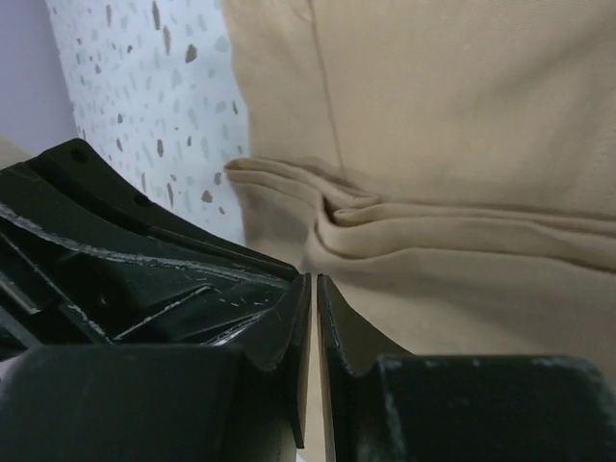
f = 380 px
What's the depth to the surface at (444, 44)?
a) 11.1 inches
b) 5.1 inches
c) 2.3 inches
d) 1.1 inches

b

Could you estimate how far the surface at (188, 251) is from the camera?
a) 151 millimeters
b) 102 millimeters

a

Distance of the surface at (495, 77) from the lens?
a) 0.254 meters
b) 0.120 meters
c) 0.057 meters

b

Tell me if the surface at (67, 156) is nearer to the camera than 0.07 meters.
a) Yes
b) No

b

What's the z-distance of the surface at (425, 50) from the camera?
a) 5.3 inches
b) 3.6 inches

a

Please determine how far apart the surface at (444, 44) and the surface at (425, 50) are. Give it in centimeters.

0.7 centimeters

